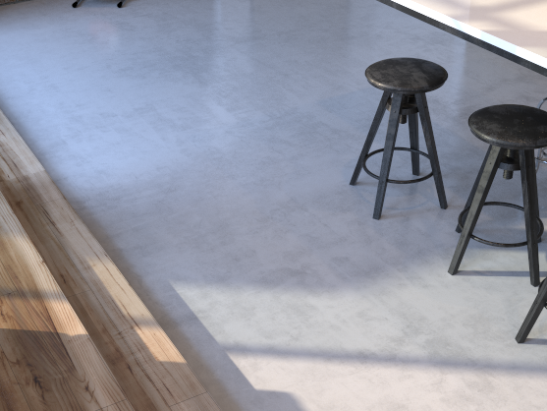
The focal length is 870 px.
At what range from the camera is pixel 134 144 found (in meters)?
4.69

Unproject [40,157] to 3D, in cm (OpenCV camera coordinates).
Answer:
(-123, -25, 457)

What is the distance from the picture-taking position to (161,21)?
637cm

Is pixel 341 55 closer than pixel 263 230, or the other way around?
pixel 263 230

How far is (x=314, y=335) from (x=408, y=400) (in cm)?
46

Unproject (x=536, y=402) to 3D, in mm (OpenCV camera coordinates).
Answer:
(892, 669, 2978)

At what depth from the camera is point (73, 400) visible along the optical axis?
2.71 metres

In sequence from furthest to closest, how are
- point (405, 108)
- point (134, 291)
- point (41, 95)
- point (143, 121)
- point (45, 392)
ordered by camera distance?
point (41, 95), point (143, 121), point (405, 108), point (134, 291), point (45, 392)

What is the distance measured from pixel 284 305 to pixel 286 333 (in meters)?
0.18

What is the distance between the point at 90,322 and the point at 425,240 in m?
1.51

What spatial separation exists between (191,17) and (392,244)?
323 centimetres

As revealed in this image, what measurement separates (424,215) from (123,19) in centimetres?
332

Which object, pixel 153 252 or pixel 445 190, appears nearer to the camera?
pixel 153 252

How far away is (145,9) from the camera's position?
6604 millimetres

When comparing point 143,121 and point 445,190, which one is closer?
point 445,190

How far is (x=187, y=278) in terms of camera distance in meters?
3.62

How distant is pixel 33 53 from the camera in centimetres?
587

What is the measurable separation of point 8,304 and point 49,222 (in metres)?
0.73

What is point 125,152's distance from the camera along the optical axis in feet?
15.1

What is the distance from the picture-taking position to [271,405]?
9.75 feet

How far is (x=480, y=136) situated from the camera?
10.9 ft

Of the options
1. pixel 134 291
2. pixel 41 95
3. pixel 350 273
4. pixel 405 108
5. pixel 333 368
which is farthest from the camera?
pixel 41 95

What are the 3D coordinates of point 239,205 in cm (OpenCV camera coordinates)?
(-16, 0, 411)
